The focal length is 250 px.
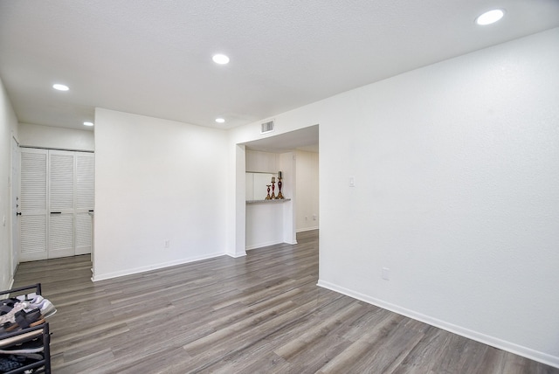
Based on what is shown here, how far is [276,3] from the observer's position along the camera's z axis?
1.70 meters

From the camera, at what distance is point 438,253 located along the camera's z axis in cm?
251

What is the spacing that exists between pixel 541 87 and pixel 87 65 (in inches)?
159

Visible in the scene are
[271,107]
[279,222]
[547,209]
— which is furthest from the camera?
[279,222]

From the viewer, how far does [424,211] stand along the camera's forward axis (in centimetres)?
262

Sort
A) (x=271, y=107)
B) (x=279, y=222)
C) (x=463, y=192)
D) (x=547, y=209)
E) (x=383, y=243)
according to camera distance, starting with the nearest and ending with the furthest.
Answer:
1. (x=547, y=209)
2. (x=463, y=192)
3. (x=383, y=243)
4. (x=271, y=107)
5. (x=279, y=222)

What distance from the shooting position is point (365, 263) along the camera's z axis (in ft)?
10.1

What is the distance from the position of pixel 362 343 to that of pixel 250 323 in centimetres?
108

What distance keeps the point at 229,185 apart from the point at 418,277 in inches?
148

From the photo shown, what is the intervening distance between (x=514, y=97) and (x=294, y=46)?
1891 mm

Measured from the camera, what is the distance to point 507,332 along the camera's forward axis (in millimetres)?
2150

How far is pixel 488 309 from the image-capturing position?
2.24m

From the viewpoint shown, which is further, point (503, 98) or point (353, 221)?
point (353, 221)

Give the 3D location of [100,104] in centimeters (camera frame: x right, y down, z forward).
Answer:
(-258, -119, 368)

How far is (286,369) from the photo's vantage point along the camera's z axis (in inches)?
75.3

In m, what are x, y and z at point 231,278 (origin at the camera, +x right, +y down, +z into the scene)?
(-0.72, 1.39, 3.88)

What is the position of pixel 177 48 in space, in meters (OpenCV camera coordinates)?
(-0.89, -1.21, 2.23)

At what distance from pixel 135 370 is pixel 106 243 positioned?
257cm

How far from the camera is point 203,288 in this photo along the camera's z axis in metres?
3.48

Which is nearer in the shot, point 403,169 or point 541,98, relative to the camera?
point 541,98

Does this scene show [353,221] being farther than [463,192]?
Yes

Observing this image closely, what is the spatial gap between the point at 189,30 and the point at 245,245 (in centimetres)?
448

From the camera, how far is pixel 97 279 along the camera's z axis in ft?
12.4
